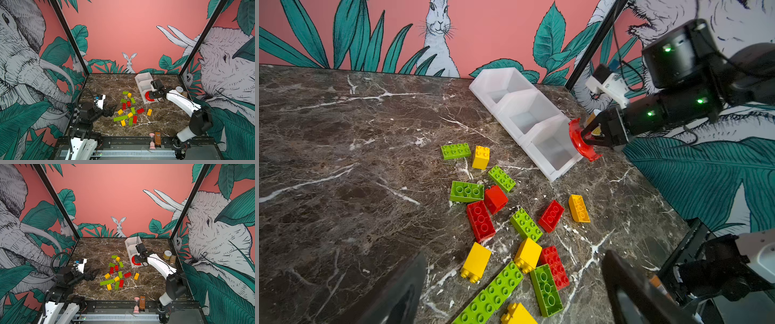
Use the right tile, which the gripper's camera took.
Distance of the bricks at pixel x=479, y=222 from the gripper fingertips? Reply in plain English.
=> It's 25.0 centimeters.
